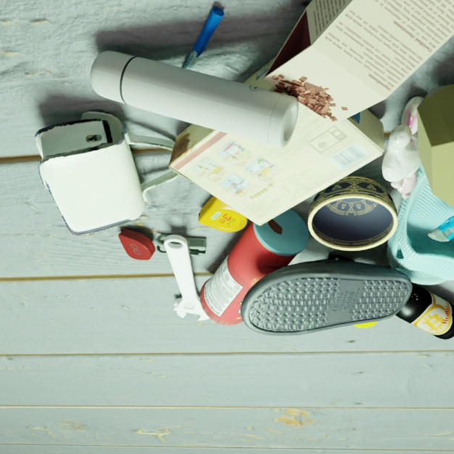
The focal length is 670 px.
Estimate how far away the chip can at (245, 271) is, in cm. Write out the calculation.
Edge pixels: (297, 213), (208, 316)
Physical span across the line of sight ≈ 19.9 cm
Span in pixels = sqrt((297 - 208)^2 + (316 - 213)^2) = 136 px
Depth = focal length * physical span / span in pixels = 670 * 19.9 / 136 = 98.0 cm
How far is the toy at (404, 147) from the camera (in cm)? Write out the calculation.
Edge pixels: (417, 96), (396, 190)
Physical span across the line of sight ≈ 11.1 cm
Span in pixels = sqrt((417 - 396)^2 + (190 - 96)^2) = 96 px
Depth = focal length * physical span / span in pixels = 670 * 11.1 / 96 = 77.5 cm
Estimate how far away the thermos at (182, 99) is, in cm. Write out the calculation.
Edge pixels: (90, 69), (295, 125)
Physical span across the line of sight ≈ 22.2 cm
Span in pixels = sqrt((295 - 90)^2 + (125 - 69)^2) = 213 px
Depth = focal length * physical span / span in pixels = 670 * 22.2 / 213 = 69.8 cm
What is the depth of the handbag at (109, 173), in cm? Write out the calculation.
Edge pixels: (36, 143), (173, 143)
Physical span across the line of sight ≈ 17.3 cm
Span in pixels = 173 - 36 = 137 px
Depth = focal length * physical span / span in pixels = 670 * 17.3 / 137 = 84.6 cm
